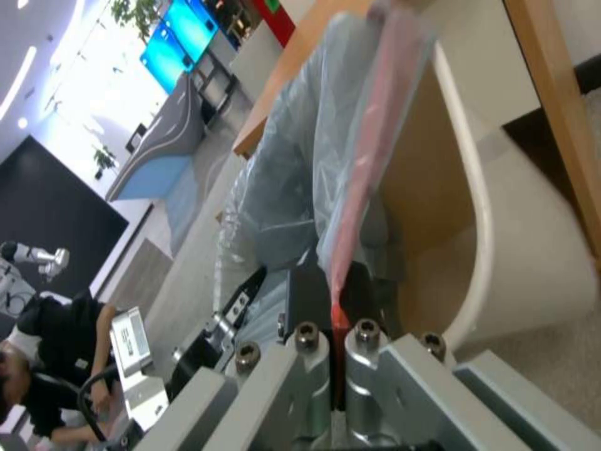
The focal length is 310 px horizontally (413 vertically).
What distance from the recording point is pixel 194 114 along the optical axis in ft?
16.328

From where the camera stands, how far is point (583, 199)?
38.3cm

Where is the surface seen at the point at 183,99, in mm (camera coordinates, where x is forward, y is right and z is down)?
(4827, -1861, -1529)

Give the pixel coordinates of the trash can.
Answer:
(501, 250)

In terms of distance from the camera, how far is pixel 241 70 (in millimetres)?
1129

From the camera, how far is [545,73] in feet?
1.075

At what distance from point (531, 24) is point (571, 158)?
13.9cm

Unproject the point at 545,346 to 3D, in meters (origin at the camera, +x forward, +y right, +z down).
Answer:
(0.455, 0.369, 0.134)

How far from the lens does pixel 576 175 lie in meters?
0.371

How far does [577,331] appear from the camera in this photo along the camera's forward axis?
43.8 centimetres

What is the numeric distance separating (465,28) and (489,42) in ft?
0.091

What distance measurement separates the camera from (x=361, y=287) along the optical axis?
0.120 meters

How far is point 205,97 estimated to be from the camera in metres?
5.183
